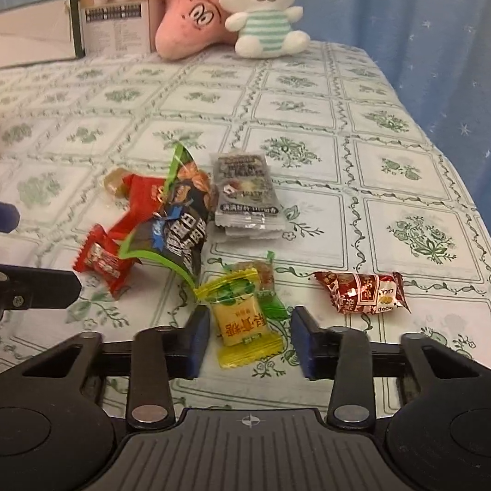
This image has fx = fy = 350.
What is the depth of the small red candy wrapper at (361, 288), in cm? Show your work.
Physical span ≈ 2.1 cm
Edges: (361, 274), (361, 313)
Span in pixels = 313 - 274 = 39 px
Distance from the camera = focal length × physical span / span in pixels = 350 × 2.1 / 39 = 18.8 cm
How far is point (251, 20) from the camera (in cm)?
43.9
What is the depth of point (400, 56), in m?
0.637
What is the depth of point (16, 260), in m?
0.197
